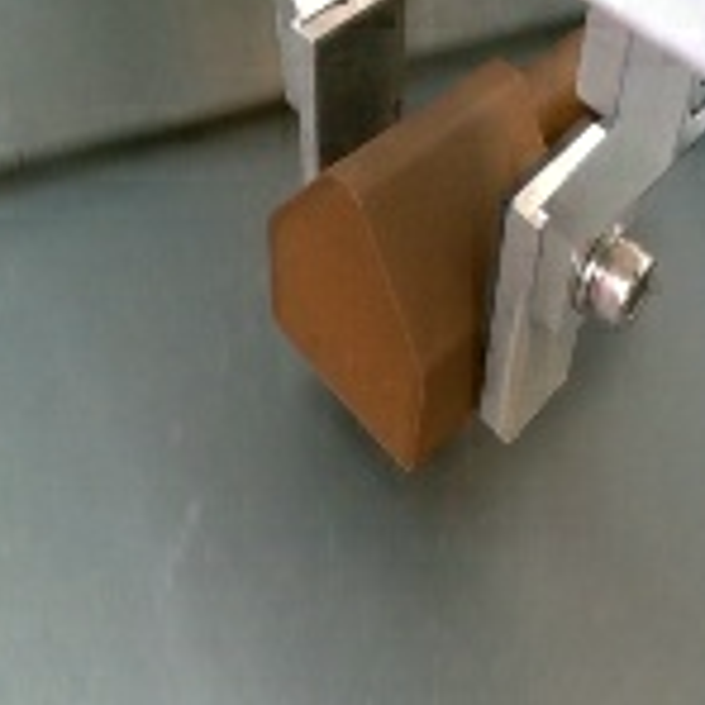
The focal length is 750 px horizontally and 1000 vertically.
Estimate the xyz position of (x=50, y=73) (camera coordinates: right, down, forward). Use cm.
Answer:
(-7.6, -5.2, 19.6)

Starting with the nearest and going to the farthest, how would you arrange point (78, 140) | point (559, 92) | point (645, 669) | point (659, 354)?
1. point (645, 669)
2. point (559, 92)
3. point (659, 354)
4. point (78, 140)

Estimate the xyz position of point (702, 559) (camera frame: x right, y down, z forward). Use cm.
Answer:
(7.1, 3.2, 14.6)

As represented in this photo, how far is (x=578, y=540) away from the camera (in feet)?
0.48

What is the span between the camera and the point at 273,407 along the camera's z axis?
16.4cm

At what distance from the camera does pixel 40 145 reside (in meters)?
0.20

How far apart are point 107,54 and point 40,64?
0.02 metres

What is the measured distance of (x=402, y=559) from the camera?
0.475 ft

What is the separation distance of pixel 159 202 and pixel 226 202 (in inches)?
0.68

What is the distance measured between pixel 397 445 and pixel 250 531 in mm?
34

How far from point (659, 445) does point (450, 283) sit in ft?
0.22

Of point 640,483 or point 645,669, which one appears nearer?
point 645,669

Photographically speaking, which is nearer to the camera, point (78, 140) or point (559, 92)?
point (559, 92)

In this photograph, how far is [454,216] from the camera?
12.9 centimetres

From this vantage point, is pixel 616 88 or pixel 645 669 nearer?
pixel 616 88

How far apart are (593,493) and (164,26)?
14.0 centimetres

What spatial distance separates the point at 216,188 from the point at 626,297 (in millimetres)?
125

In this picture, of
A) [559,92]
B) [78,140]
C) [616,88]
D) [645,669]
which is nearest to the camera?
[616,88]

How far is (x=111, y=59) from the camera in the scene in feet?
0.66

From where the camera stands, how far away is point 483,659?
13.4cm

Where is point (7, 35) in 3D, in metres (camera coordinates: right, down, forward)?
(-0.085, -0.058, 0.192)

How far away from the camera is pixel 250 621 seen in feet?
0.45

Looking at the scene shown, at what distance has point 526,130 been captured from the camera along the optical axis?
0.14m
